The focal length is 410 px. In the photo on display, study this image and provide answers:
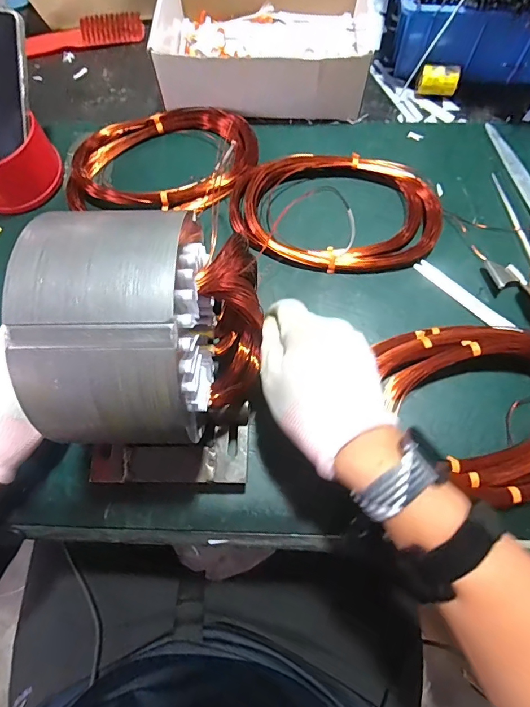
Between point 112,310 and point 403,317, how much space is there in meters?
0.307

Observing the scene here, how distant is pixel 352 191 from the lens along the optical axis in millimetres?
469

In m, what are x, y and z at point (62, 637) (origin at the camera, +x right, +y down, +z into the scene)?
(-0.222, 0.311, 0.439)

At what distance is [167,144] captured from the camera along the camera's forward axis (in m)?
0.506

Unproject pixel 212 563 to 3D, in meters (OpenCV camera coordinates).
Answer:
(-0.133, 0.526, 1.017)

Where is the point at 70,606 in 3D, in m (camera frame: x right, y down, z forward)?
(-0.221, 0.288, 0.456)

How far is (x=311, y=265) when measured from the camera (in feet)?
1.434

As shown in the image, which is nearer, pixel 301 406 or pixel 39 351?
pixel 39 351

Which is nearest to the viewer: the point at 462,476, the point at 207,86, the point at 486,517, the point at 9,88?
the point at 486,517

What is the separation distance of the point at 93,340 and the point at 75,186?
35.5cm

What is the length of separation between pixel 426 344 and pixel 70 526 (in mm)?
361

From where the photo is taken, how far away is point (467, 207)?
18.38 inches

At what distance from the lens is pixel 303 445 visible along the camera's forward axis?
0.268 metres

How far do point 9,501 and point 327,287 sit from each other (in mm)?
365

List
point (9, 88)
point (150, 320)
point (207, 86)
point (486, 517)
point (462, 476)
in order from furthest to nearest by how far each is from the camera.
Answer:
1. point (207, 86)
2. point (9, 88)
3. point (462, 476)
4. point (486, 517)
5. point (150, 320)

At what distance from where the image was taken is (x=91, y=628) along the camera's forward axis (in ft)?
1.423

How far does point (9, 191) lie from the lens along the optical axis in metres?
0.447

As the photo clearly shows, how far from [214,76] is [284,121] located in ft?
0.323

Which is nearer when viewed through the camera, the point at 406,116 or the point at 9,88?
the point at 9,88

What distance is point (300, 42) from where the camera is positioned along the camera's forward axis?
0.531 m

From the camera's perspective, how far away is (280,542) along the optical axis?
0.356 meters

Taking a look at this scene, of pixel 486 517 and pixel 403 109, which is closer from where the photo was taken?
pixel 486 517

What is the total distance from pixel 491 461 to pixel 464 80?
1.516 ft
